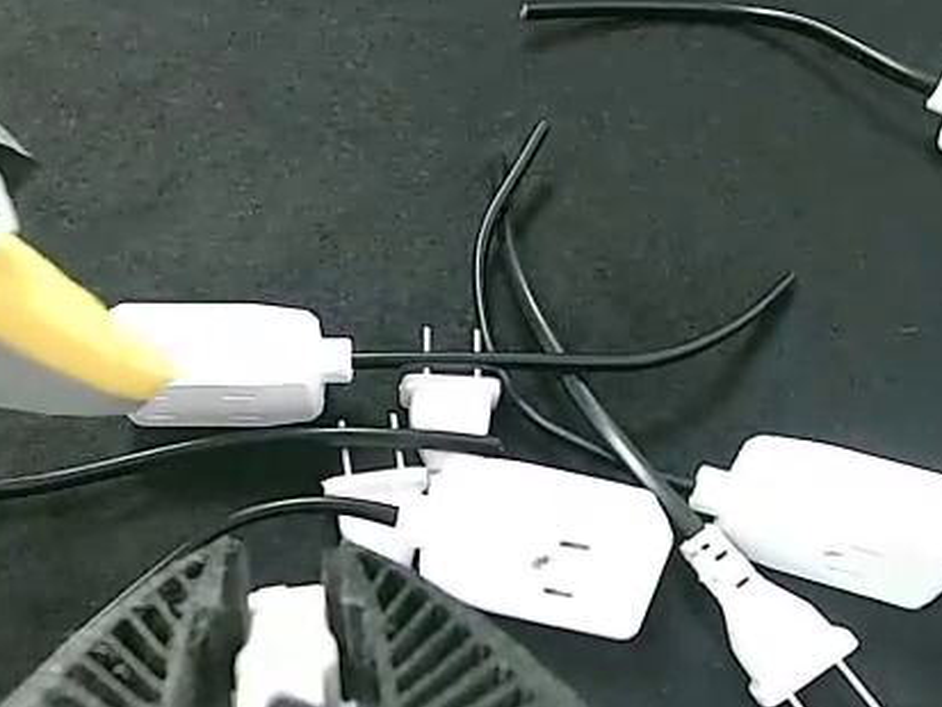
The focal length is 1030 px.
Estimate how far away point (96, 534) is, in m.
0.243
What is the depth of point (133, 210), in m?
0.283
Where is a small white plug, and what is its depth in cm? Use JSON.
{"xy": [788, 644], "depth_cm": 21.0}
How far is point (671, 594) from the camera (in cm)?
23.2
